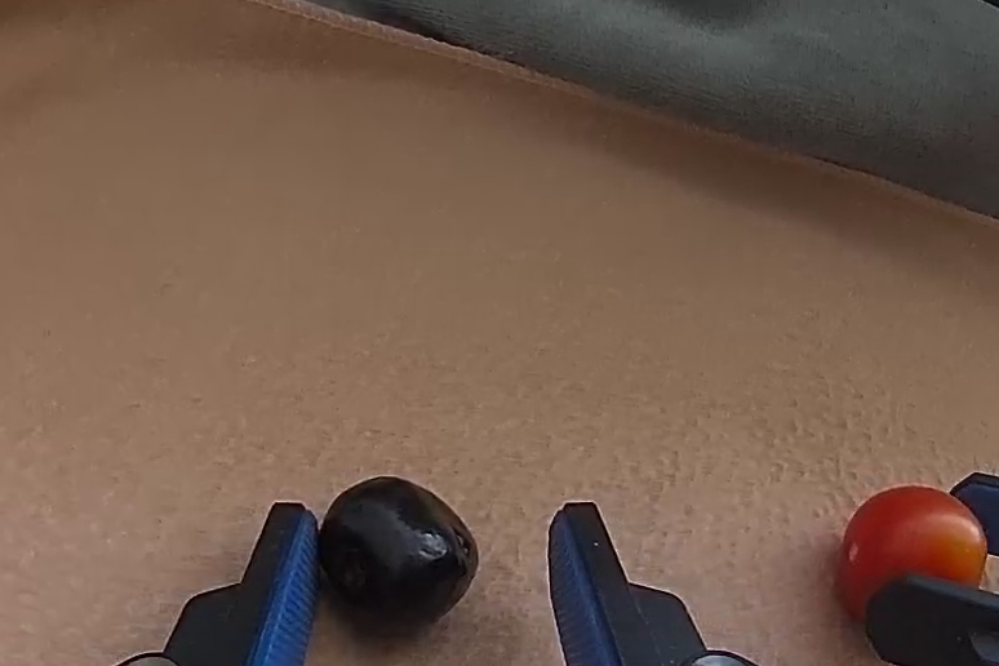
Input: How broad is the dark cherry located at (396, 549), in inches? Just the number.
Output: 1.0
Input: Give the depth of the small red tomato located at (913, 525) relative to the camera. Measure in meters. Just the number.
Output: 0.134
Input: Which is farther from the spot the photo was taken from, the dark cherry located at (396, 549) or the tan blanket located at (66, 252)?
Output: tan blanket
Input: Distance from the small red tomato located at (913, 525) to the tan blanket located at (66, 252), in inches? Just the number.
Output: 7.1
